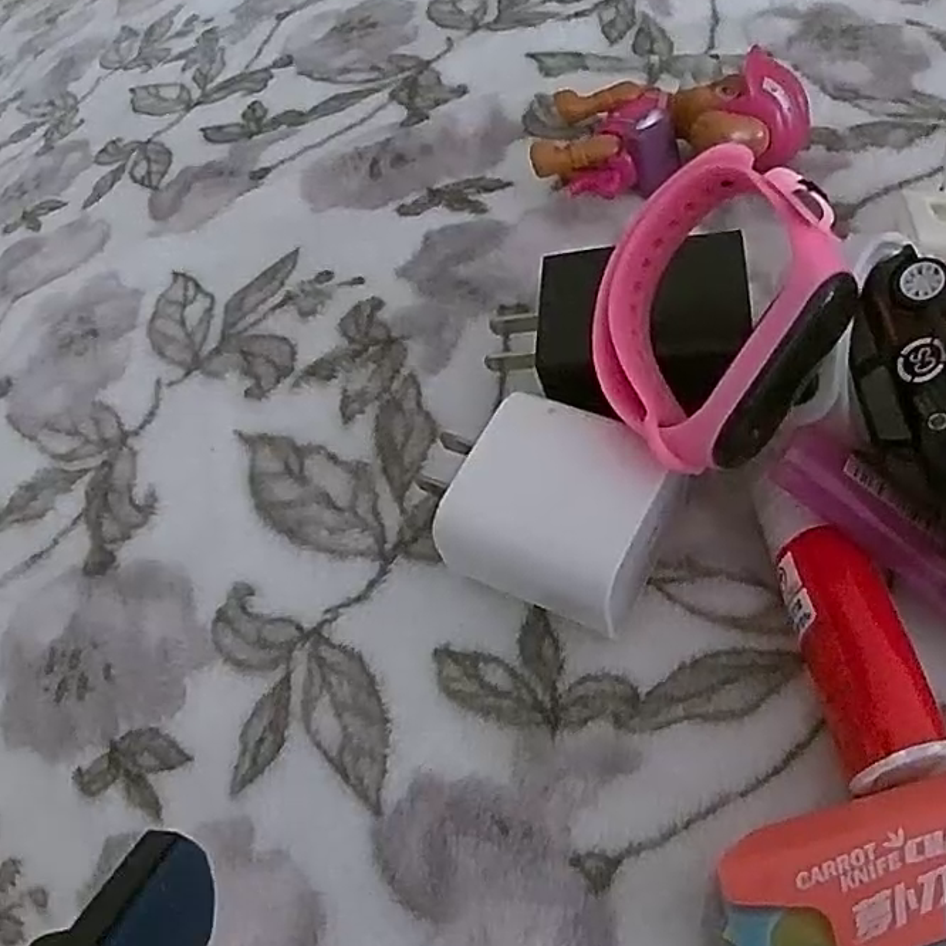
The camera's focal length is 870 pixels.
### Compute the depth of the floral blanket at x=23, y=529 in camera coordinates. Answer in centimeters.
23.1 centimeters

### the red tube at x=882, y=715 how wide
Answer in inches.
0.8 inches

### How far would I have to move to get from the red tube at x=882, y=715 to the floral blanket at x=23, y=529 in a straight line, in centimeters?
24.4 centimeters

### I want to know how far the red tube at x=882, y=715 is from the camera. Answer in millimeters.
155 millimeters

